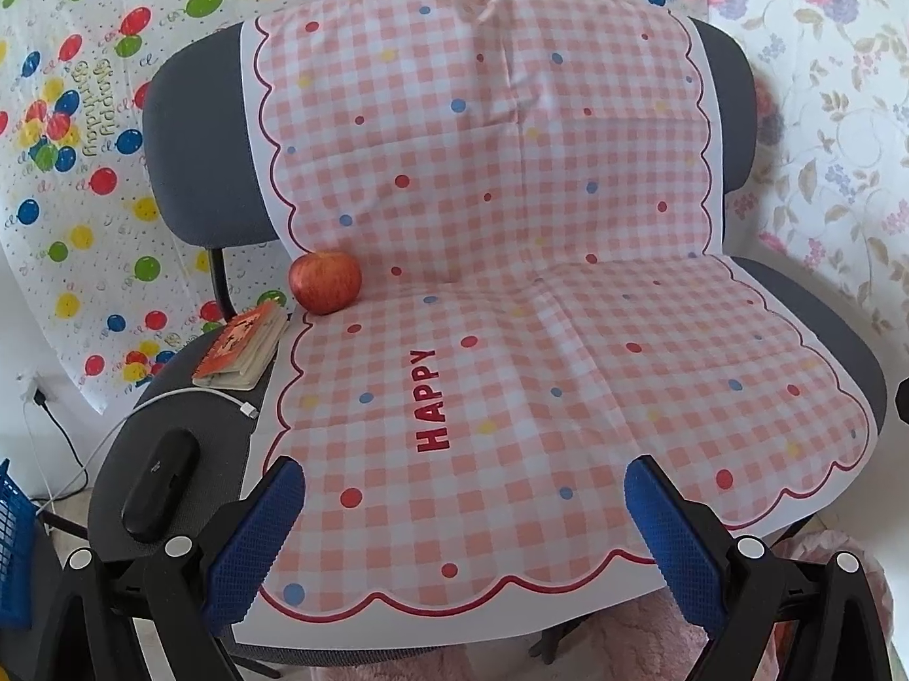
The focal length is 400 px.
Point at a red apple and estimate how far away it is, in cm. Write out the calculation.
Position in the image: (325, 282)
Edge pixels: (292, 292), (360, 269)
Span in pixels = √((360 − 292)² + (292 − 269)²) = 72 px
True span ≈ 7.8 cm
Depth = focal length × true span ÷ span in pixels = 400 × 7.8 ÷ 72 = 43.3 cm
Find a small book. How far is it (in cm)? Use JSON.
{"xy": [241, 353], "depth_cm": 33.8}
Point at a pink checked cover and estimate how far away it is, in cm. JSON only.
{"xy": [514, 158], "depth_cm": 40.1}
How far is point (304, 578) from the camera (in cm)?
20.5
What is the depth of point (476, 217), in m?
0.436
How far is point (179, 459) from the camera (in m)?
0.252
